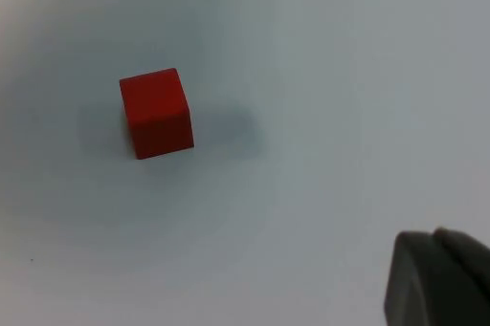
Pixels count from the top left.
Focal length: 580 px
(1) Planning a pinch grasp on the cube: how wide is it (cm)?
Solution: roughly 4.9 cm
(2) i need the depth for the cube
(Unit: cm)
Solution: roughly 45.8 cm
